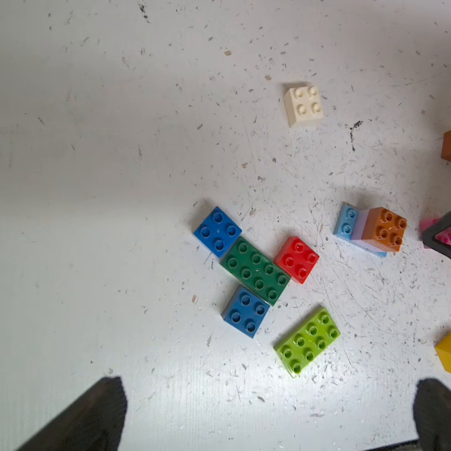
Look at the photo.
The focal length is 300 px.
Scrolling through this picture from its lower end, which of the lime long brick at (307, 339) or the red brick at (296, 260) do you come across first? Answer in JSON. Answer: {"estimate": "the lime long brick"}
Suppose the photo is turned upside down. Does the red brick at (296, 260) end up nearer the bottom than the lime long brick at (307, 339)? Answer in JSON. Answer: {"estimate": "yes"}
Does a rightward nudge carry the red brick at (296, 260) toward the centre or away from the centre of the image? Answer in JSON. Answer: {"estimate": "away from the centre"}
